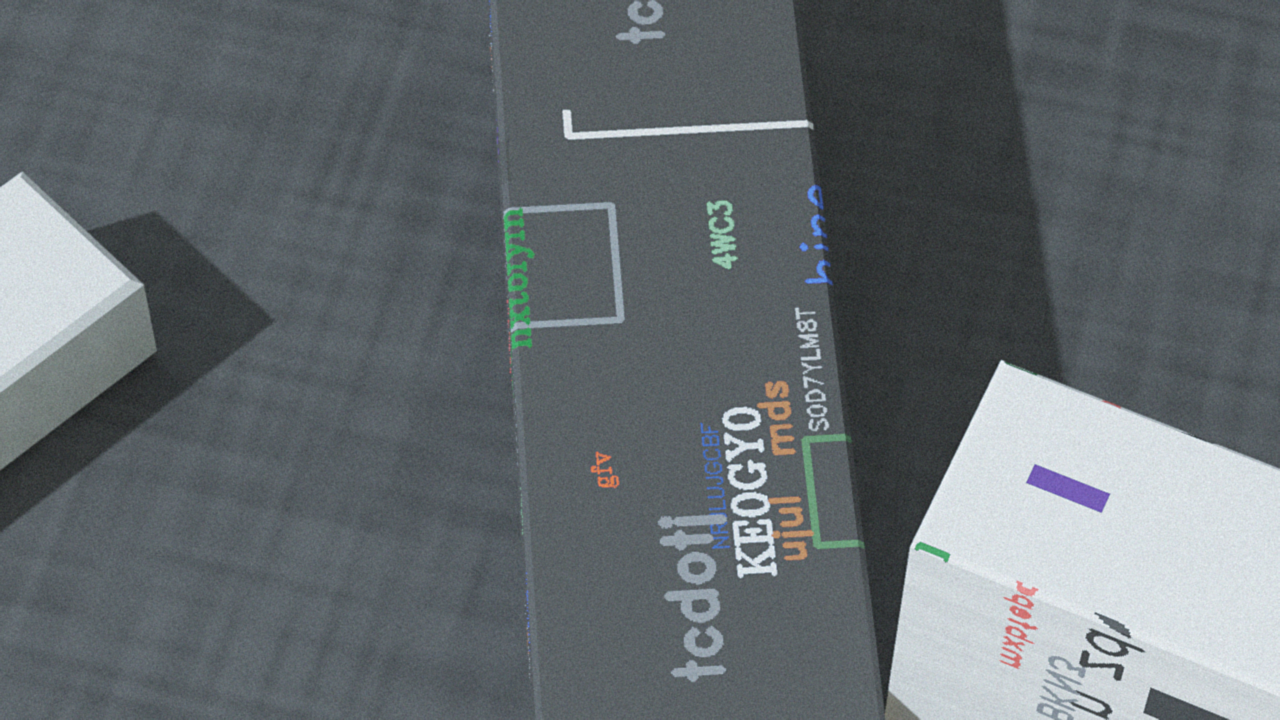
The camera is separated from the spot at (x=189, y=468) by 0.479 meters.
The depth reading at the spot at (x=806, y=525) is 0.434 meters.
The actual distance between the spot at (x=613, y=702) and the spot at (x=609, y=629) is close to 0.010 meters.
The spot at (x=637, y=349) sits 0.447 meters from the camera.
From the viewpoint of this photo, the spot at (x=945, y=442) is 0.483 meters away.
